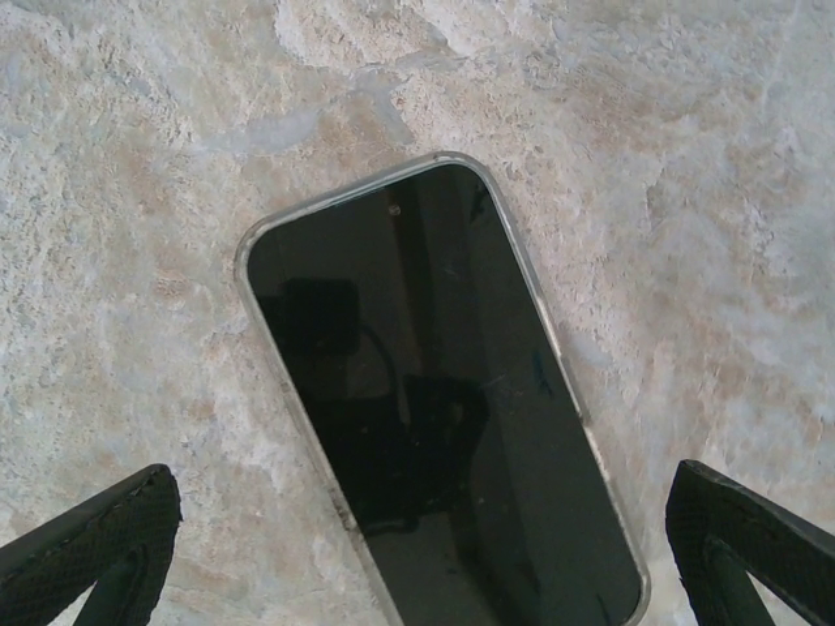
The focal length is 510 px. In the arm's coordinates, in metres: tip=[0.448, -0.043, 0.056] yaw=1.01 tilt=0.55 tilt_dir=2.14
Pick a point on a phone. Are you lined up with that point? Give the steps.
Phone: at (395, 290)
Where the gripper would land: (383, 440)
Error right in the image ≈ 0.004 m
Error up in the image ≈ 0.040 m
Image right, in the arm's axes = (cos(yaw), sin(yaw)) = (cos(1.01), sin(1.01)) = (0.532, 0.847)
Image up, in the arm's axes = (-sin(yaw), cos(yaw)) = (-0.847, 0.532)
Move = error right × image right + error up × image up = 0.004 × (0.532, 0.847) + 0.040 × (-0.847, 0.532) = (-0.032, 0.025) m
Goal = tip + move = (0.448, -0.043) + (-0.032, 0.025) = (0.416, -0.018) m
Distance to move = √((-0.032)² + 0.025²) = 0.041 m
Lined up (within 0.02 m)? 0.041 ≥ 0.02, so no
